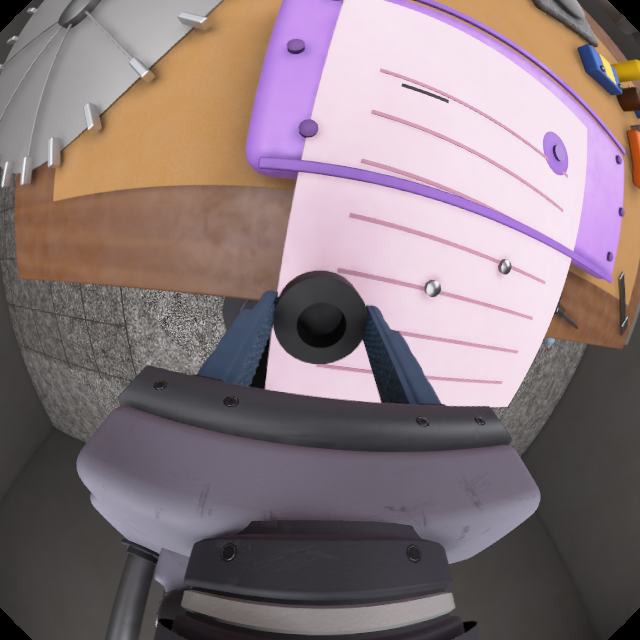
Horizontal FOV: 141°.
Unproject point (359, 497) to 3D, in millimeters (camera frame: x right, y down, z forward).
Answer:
(9, 38, 47)

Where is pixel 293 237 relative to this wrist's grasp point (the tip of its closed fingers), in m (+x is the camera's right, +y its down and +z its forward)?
(-0.028, -0.078, 0.049)

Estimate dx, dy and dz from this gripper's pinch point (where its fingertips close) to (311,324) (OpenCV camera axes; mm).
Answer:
(-7, 10, 0)

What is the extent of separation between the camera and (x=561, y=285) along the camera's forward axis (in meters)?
0.292

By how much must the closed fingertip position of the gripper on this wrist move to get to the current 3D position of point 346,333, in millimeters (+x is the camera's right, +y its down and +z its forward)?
(19, 17, -19)

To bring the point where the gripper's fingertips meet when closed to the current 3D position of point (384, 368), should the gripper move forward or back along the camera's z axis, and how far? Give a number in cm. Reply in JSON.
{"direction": "back", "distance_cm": 7.1}

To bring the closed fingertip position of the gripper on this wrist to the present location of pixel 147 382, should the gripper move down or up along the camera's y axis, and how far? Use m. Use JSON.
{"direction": "down", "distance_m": 0.026}

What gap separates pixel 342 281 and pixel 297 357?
68mm

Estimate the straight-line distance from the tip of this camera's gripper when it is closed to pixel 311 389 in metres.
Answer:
0.159

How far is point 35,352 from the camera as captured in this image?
3.860ft

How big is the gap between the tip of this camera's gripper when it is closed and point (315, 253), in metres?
0.085

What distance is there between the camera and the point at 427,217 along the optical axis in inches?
9.96

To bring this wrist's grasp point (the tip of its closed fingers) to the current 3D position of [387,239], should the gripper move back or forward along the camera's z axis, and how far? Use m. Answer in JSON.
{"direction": "forward", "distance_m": 0.054}

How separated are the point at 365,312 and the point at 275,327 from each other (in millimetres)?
66

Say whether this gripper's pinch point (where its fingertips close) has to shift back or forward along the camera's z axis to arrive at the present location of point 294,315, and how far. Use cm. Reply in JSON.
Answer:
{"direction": "back", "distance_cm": 2.7}

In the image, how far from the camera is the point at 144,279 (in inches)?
13.41

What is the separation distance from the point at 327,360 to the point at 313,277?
2.61 inches

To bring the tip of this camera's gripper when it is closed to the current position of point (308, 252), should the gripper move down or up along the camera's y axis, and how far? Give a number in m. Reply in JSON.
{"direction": "up", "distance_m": 0.064}

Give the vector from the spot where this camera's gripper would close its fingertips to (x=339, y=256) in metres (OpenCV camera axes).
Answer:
(0.020, -0.060, 0.059)

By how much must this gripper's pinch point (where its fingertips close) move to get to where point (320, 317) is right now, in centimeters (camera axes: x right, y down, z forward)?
(0.0, 0.5, -0.2)
